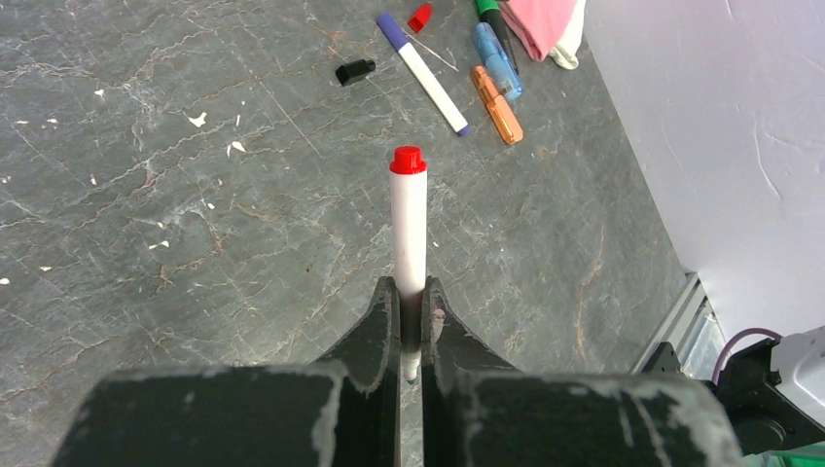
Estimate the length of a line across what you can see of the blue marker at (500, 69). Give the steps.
Real size ~ 8.6 cm
Edge pixels: (475, 26), (517, 98)
Size in the image = sqrt((517 - 475)**2 + (98 - 26)**2) = 83 px
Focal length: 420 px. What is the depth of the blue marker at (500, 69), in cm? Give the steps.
Depth = focal length * real size / size in the image = 420 * 8.6 / 83 = 43.5 cm
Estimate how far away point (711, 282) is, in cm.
66.5
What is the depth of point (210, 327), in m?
0.218
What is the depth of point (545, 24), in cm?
50.7
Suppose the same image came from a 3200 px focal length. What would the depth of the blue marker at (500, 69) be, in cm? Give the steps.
Depth = focal length * real size / size in the image = 3200 * 8.6 / 83 = 331.6 cm
